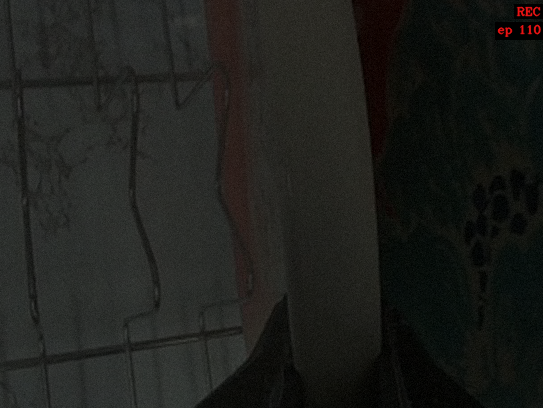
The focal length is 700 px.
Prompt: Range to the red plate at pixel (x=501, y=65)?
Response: Its depth is about 16.8 cm.

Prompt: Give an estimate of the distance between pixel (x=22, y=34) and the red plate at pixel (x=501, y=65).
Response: Best guess: 22.1 cm.

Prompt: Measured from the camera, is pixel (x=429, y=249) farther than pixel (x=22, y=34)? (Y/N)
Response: N

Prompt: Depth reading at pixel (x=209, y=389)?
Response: The depth is 30.7 cm.

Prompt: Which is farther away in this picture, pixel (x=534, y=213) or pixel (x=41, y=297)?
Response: The farther one is pixel (x=41, y=297).

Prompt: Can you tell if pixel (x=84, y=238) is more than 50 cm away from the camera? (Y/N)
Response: N

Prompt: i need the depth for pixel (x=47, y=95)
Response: 31.2 cm, roughly.

